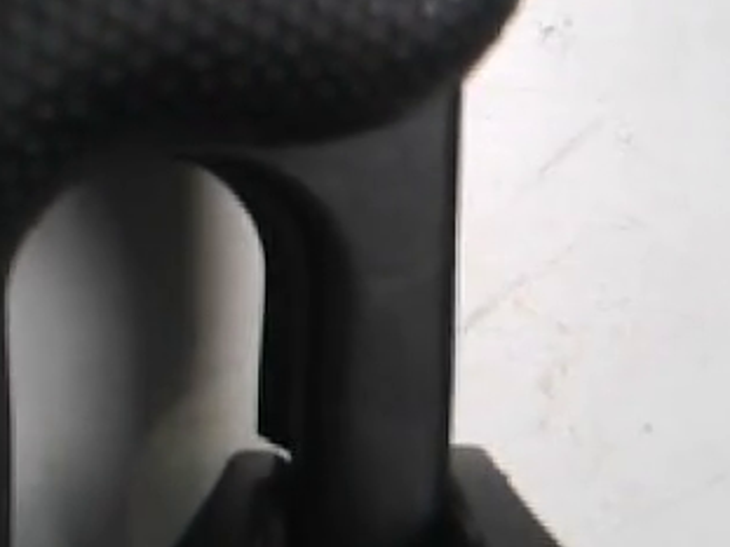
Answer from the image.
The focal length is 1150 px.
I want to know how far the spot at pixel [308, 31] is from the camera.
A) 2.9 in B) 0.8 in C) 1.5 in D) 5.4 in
A
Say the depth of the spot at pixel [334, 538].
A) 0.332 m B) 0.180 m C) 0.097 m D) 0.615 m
C
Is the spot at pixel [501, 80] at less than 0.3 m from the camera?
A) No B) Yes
B
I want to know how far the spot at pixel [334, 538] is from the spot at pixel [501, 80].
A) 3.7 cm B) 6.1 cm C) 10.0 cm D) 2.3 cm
B
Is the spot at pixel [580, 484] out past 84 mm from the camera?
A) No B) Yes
B
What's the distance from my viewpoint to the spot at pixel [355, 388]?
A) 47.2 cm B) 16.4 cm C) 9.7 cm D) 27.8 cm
C
